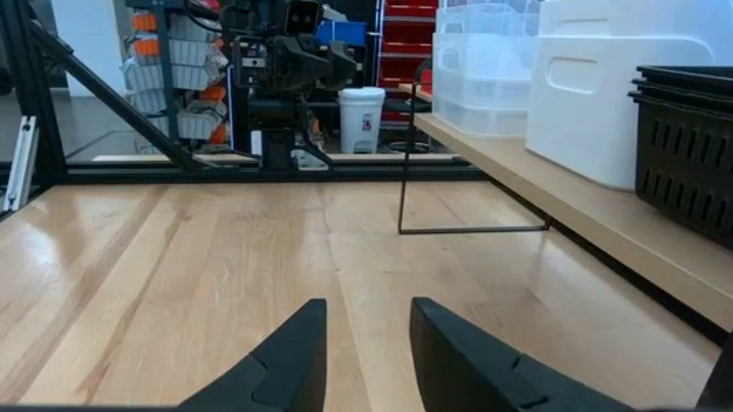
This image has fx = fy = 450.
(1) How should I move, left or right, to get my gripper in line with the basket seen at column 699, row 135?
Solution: Right
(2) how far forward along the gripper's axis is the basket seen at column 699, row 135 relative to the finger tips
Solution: 10.5cm
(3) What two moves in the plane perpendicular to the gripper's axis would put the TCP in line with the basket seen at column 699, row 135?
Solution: 15.6cm to the right / 3.1cm up
